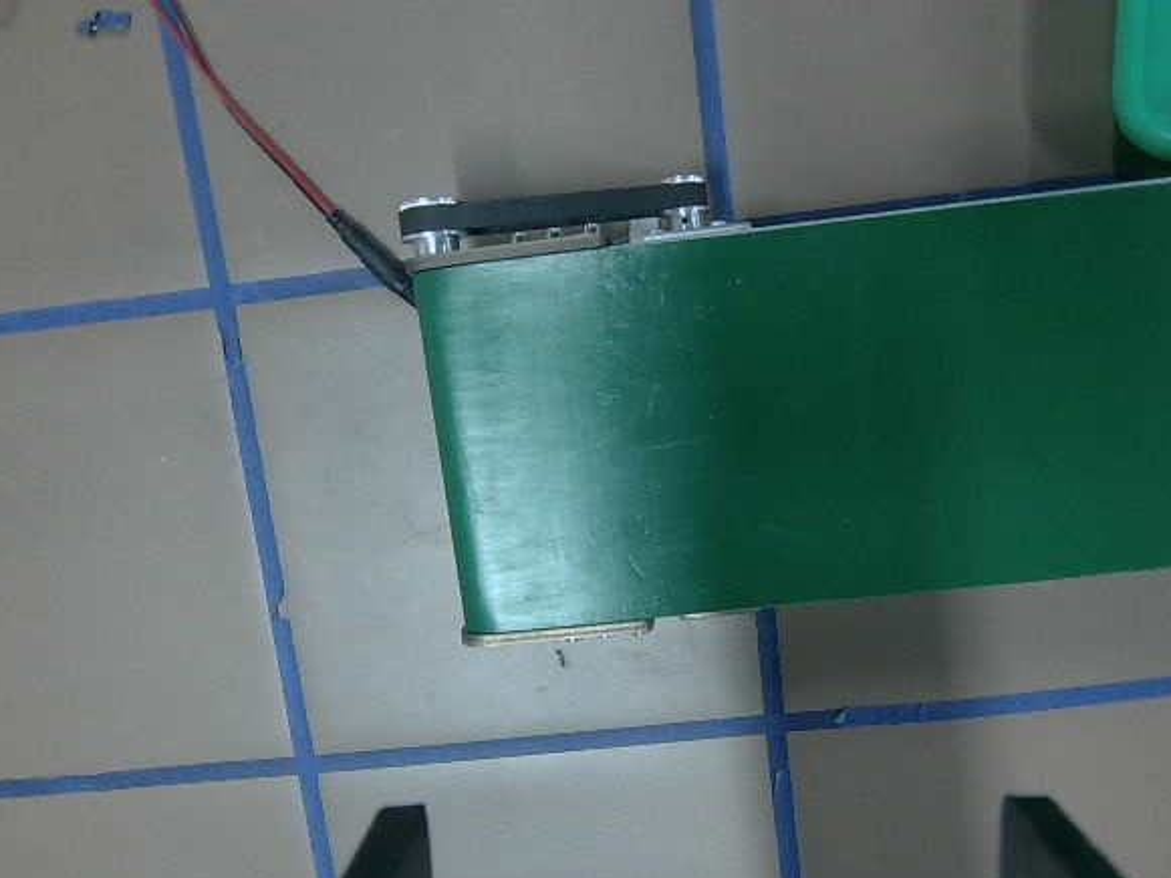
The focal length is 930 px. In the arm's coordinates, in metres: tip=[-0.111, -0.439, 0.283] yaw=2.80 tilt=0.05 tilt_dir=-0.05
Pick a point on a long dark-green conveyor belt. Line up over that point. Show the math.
Long dark-green conveyor belt: pixel (976, 393)
Spot straight below the gripper: (693, 561)
Offset right in the picture ≈ 0.109 m
Offset up in the picture ≈ 0.065 m
Picture right, in the arm's axes = (cos(yaw), sin(yaw)) = (cos(2.80), sin(2.80)) = (-0.942, 0.335)
Picture up, in the arm's axes = (-sin(yaw), cos(yaw)) = (-0.335, -0.942)
Move = offset right * picture right + offset up * picture up = 0.109 * (-0.942, 0.335) + 0.065 * (-0.335, -0.942) = (-0.124, -0.025) m
Target = tip + move = (-0.111, -0.439) + (-0.124, -0.025) = (-0.235, -0.464) m
Distance to move = sqrt((-0.124)^2 + (-0.025)^2) = 0.126 m
Lined up already (within 0.02 m)? 0.126 >= 0.02, so no
